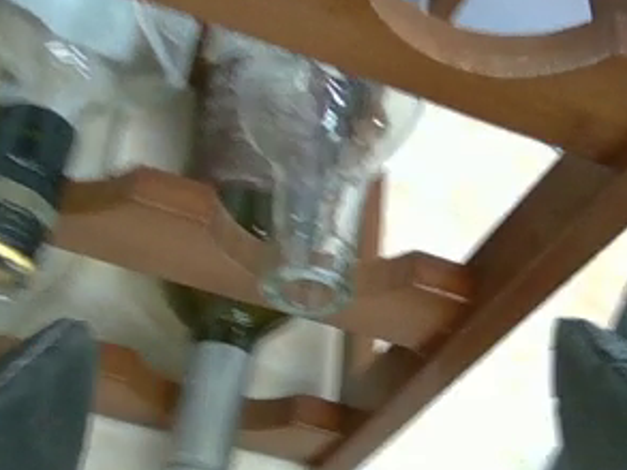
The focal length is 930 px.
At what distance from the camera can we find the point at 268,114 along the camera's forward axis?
1.077 feet

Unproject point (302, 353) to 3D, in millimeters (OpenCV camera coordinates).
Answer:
(-5, 56, 442)

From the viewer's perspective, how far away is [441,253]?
529mm

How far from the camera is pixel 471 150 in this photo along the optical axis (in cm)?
59.0

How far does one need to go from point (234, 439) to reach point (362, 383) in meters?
0.06

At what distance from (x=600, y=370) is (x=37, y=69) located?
0.717 feet

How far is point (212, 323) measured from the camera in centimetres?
38.9

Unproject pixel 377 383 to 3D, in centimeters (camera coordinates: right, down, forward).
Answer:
(2.6, 5.9, 36.8)

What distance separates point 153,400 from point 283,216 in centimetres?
11.9

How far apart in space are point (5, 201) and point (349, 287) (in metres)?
0.11

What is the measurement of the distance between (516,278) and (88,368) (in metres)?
0.17

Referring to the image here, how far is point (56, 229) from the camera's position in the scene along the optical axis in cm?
29.1

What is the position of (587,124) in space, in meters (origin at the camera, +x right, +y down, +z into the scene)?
(0.072, -0.029, 0.240)

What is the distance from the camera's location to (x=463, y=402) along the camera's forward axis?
1.556 ft

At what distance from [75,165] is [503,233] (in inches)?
5.47

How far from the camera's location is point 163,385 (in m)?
0.39

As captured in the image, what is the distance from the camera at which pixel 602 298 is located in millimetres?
558

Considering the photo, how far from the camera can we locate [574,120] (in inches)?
9.40
